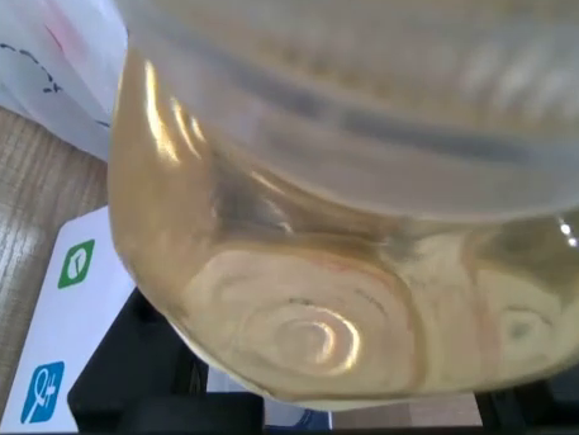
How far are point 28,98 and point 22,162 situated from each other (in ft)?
0.096

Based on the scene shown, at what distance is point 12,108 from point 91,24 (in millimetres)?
49

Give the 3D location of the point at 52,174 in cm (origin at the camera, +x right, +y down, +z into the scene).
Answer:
(-9.6, -1.7, 16.7)

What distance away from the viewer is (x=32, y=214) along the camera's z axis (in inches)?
6.10

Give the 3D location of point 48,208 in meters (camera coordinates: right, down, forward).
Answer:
(-0.094, -0.003, 0.161)

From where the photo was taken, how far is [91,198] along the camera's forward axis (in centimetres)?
18.0

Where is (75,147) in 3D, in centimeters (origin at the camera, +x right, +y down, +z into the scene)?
(-9.3, -3.0, 18.0)

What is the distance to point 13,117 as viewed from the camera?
0.161 meters

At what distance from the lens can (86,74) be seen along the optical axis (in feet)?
0.528

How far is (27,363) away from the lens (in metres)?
0.129

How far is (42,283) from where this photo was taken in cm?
14.9

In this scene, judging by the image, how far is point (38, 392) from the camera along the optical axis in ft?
0.398

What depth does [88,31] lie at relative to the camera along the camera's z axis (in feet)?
0.491

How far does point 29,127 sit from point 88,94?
0.087 ft

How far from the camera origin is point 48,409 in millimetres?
116
